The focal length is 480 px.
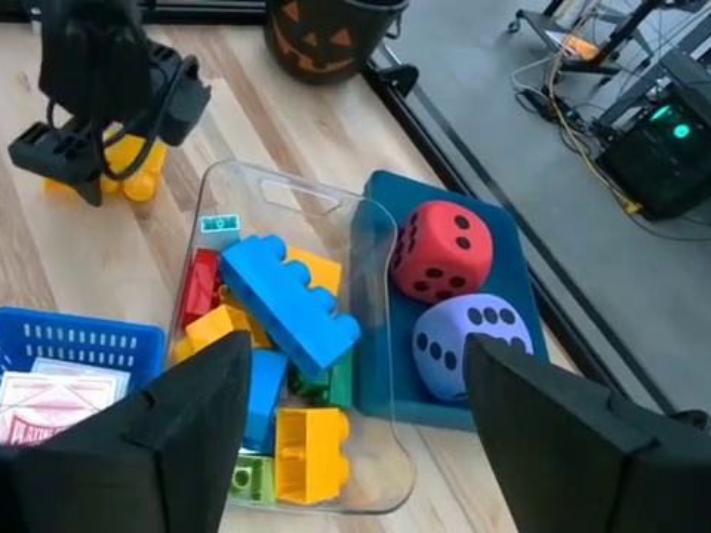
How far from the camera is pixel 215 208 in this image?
476 millimetres

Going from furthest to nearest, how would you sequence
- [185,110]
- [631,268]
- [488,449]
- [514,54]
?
1. [514,54]
2. [631,268]
3. [185,110]
4. [488,449]

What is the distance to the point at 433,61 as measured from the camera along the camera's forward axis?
2912mm

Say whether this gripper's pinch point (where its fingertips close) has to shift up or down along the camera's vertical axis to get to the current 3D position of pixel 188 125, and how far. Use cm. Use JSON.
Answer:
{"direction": "up", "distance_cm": 13.3}

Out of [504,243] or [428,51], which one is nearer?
[504,243]

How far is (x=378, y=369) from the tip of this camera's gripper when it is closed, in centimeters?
28.6

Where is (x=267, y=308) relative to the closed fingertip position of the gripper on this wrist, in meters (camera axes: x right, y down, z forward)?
(-0.072, 0.014, 0.268)

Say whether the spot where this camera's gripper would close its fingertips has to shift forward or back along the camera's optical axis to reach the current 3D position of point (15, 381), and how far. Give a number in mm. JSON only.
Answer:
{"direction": "forward", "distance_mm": 167}

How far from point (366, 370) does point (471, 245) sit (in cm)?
17.6

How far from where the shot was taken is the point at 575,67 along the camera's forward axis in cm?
330.8

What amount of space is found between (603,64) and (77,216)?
3740 mm

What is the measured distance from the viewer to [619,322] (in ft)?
7.389

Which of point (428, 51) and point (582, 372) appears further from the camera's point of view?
point (428, 51)

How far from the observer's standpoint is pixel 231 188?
493mm

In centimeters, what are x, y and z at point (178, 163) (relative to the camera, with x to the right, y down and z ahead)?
(-18.9, -11.0, 49.8)

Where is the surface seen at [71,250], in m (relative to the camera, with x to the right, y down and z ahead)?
(-0.247, -0.014, 0.397)

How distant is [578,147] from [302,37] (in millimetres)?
2837

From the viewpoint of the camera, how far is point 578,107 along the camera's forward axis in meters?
3.327

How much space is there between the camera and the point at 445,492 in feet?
1.413

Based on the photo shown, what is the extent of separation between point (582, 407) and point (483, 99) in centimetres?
308.6

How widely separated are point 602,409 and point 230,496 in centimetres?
32.2

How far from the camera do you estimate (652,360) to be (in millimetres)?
2192

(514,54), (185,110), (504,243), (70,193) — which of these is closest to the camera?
(185,110)

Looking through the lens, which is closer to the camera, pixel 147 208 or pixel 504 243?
pixel 147 208

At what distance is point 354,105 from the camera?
68.7 centimetres

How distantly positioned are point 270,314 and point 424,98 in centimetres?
249.8

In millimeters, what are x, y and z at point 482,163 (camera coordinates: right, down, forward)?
(641, -526, 2518)
